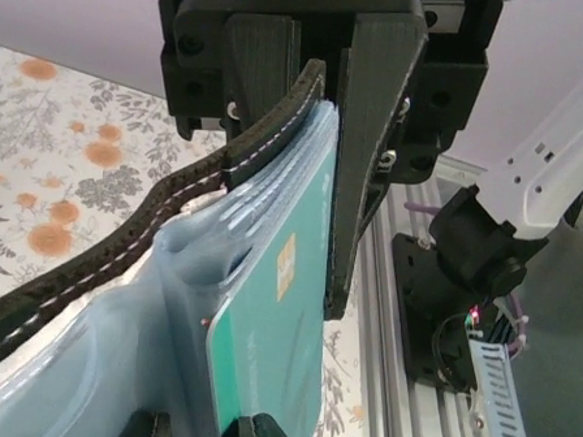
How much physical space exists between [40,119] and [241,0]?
53.3 centimetres

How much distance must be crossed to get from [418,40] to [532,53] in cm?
70.2

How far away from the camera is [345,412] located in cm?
50.6

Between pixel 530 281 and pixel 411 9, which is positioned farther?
pixel 530 281

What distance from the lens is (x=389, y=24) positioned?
6.36 inches

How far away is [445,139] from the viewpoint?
0.677 feet

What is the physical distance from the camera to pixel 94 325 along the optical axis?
7.7 centimetres

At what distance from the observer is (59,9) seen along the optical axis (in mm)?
735

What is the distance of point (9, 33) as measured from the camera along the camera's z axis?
2.476 ft

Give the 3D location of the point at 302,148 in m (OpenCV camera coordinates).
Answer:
(0.002, -0.014, 0.113)

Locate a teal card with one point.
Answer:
[277, 320]

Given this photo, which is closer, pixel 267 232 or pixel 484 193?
pixel 267 232

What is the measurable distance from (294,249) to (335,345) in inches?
18.26

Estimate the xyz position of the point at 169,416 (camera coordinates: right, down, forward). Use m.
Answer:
(-0.020, 0.033, 0.090)

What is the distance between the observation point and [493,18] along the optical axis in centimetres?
18.3

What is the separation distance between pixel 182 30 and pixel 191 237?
0.328 feet

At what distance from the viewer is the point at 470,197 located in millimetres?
550

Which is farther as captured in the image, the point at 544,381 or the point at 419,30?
the point at 544,381
